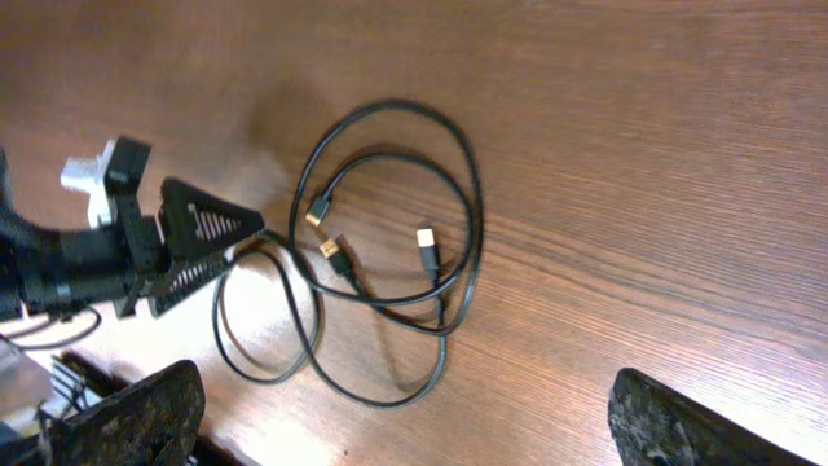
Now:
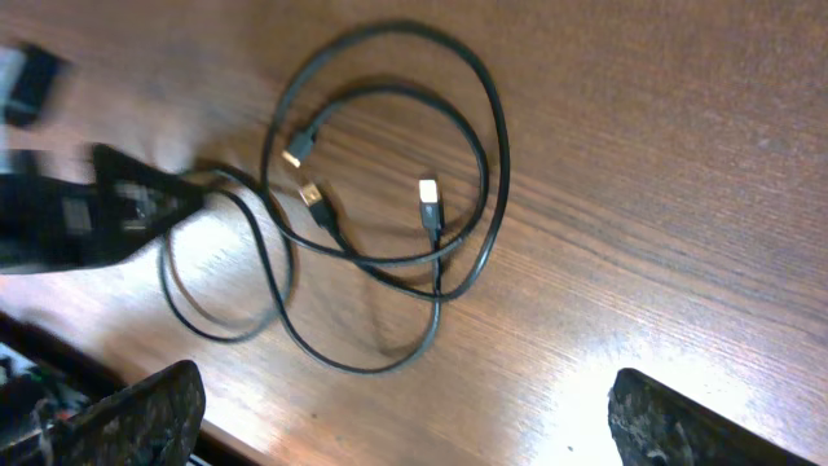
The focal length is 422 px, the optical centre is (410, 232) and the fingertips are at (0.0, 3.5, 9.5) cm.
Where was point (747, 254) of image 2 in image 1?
[715, 272]
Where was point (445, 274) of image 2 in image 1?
[447, 310]
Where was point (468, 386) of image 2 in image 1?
[479, 417]
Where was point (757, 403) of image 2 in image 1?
[756, 421]
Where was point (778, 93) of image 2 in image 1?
[713, 126]
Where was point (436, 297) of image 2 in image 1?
[439, 331]
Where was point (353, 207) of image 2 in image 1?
[366, 257]
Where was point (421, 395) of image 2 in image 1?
[437, 427]
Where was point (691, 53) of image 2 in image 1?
[630, 100]
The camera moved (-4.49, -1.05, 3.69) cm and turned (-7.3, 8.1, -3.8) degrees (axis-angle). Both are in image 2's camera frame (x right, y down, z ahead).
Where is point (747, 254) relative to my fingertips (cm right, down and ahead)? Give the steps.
Same point in image 1: (715, 272)
Lens distortion: small
Corrected for the turn = (715, 272) rotated by (7.3, -8.1, 3.8) degrees = (629, 233)
Disparity in x = 629 − 747 = -118 px
Pixels from centre = 629 − 410 = 219 px
Depth = (focal length × move right − pixels from centre × move ahead) / disparity = (422 × (-4.49) − 219 × 3.69) / (-118) = (-1894.78 − 808.11) / (-118) = -2702.89 / (-118) = 22.9 cm
Right of the camera ≈ 18.5 cm
Down from the camera ≈ 1.2 cm
From the fingertips = (right, down, depth) − fingertips = (18.5, 1.2, 22.9) − (0.0, 3.5, 9.5) = (18.5, -2.3, 13.4) cm
Would closing now pinch that exact spot? no
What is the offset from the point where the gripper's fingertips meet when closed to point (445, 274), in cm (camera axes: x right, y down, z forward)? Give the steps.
Same point in image 1: (447, 310)
Lens distortion: small
Corrected for the turn = (447, 310) rotated by (7.3, -8.1, 3.8) degrees = (384, 256)
Disparity in x = 384 − 445 = -61 px
Pixels from centre = 384 − 410 = -26 px
Depth = (focal length × move right − pixels from centre × move ahead) / disparity = (422 × (-4.49) − (-26) × 3.69) / (-61) = (-1894.78 − (-95.94)) / (-61) = -1798.84 / (-61) = 29.5 cm
Right of the camera = (x − centre x) × depth / focal length = (445 − 410) × 29.5 / 422 = 2.4 cm
Down from the camera = (y − centre y) × depth / focal length = (274 − 232) × 29.5 / 422 = 2.9 cm
From the fingertips = (right, down, depth) − fingertips = (2.4, 2.9, 29.5) − (0.0, 3.5, 9.5) = (2.4, -0.6, 20.0) cm
Would closing now pinch that exact spot? no
